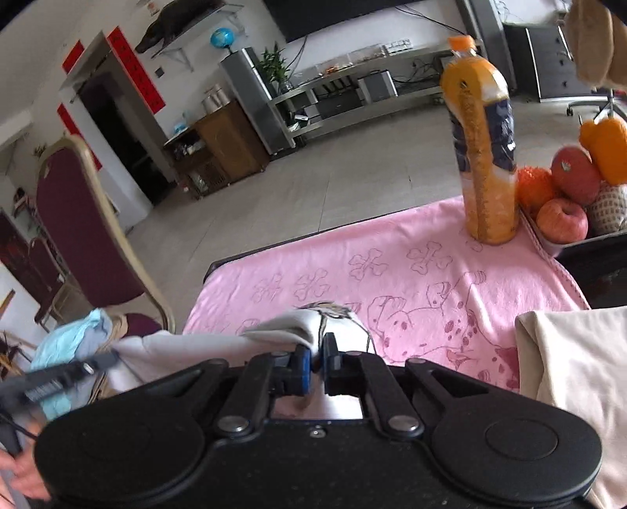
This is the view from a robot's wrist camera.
Q1. How far into the scene is the surface at [316, 241], counting from the camera (metres)? A rough figure will do.
A1. 0.57 metres

Q2. 0.3 metres: is the surface at [470, 269] farther than that from the camera?
A2. Yep

Q3. Estimate depth: the surface at [373, 149]. In metres, please. A rough figure will do.
A3. 1.70 metres

Q4. With the surface at [205, 312] as zero, what's the depth of the surface at [185, 171] (metres)? A rough figure will do.
A4. 1.69 metres

Q5. Measure how far the surface at [470, 269] and the surface at [373, 149] are from each other. In metres, please. A rough figure will do.
A5. 1.52 metres

Q6. Estimate the distance between the camera and the surface at [372, 377]. In metres, please. A rough figure will do.
A6. 0.08 metres

Q7. Please give distance of the surface at [372, 377] from the surface at [185, 171]. In metres, please. A rough figure will do.
A7. 2.65 metres

Q8. Is the surface at [232, 32] nearer than 2.6 metres to the camera or not?
A8. Yep

